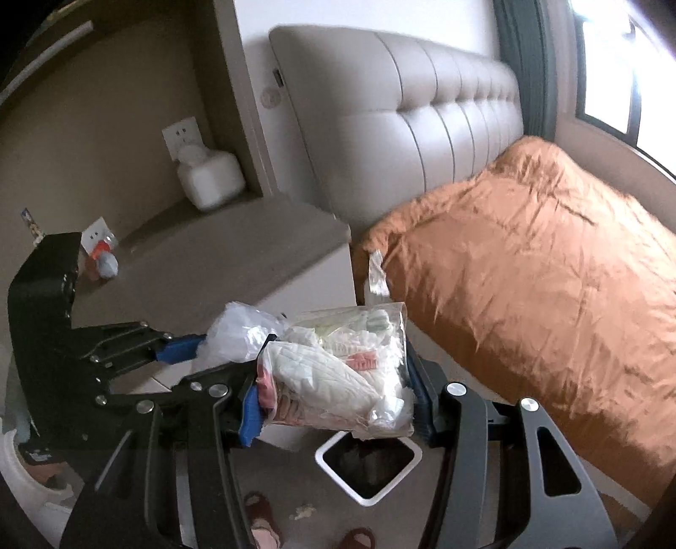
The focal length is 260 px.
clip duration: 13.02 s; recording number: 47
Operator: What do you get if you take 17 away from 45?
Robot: Taking 17 away from 45 leaves 28.
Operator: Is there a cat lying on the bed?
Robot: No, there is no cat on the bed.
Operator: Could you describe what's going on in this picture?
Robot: A black gripper is holding a clear plastic package with crumpled white and pink material inside, above a bin with a white rim on the floor. Behind it are a bed with an orange cover and a padded headboard, a grey-topped cabinet and a bright window. Someone's feet in dark footwear show at the bottom.
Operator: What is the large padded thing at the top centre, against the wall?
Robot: A tufted headboard
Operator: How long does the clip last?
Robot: The clip lasts 13.02 s.
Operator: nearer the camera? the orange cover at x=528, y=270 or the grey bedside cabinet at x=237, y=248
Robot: The grey bedside cabinet
